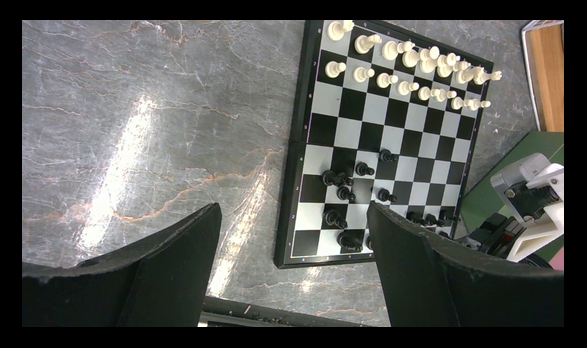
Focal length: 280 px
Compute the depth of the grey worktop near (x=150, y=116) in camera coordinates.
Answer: 245 millimetres.
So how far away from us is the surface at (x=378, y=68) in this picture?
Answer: 306 millimetres.
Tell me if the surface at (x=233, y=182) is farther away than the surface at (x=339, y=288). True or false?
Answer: False.
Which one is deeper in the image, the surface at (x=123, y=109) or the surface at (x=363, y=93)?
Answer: The surface at (x=363, y=93).
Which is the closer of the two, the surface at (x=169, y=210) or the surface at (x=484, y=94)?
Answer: The surface at (x=169, y=210).
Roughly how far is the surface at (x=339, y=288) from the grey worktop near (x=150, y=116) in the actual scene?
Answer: 304 millimetres.
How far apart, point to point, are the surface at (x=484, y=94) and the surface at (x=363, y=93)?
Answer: 203 millimetres.
